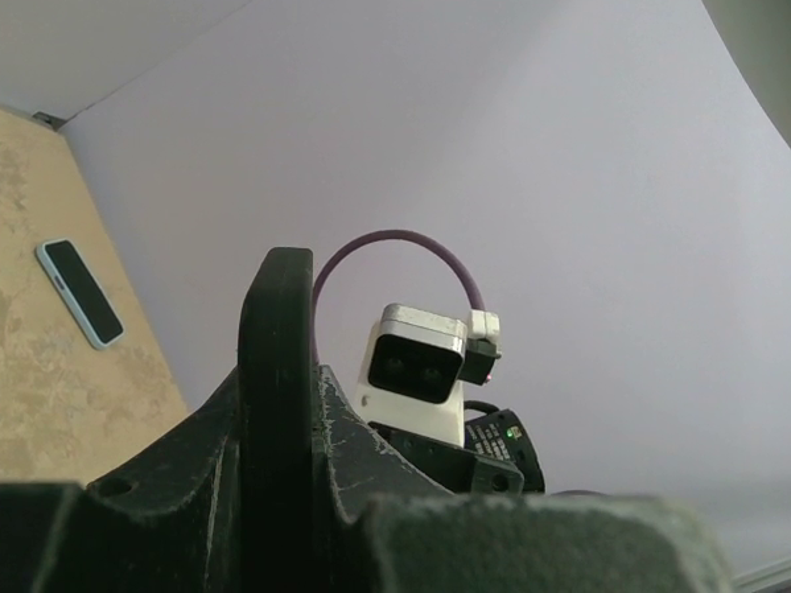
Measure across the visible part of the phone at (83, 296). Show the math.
Actual size ≈ 15.1 cm
Edge pixels: (49, 241), (112, 342)
Size in pixels = √((112 - 49)² + (342 - 241)²) = 119 px
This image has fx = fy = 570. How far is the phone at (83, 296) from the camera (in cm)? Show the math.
Distance = focal length × actual size / size in pixels = 570 × 15.1 / 119 = 72.3 cm
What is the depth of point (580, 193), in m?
0.779
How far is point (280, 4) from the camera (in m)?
0.881
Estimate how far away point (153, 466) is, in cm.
8.1
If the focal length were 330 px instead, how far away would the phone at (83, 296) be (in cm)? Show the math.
Distance = focal length × actual size / size in pixels = 330 × 15.1 / 119 = 41.9 cm
